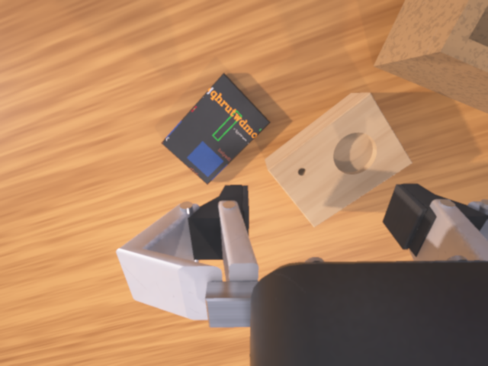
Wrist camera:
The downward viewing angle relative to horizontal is 70°.
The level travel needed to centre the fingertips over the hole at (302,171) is 0.3 in.
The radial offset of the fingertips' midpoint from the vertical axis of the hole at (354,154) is 1.1 in.
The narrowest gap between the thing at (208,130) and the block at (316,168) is 0.6 in.
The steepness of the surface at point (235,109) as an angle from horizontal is 0°.
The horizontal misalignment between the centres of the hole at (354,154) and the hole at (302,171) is 1.1 in.
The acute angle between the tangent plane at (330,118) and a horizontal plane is 89°.
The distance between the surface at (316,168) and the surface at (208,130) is 2.5 in.
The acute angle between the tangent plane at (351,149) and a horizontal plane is 0°.
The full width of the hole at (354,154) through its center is 0.9 in.
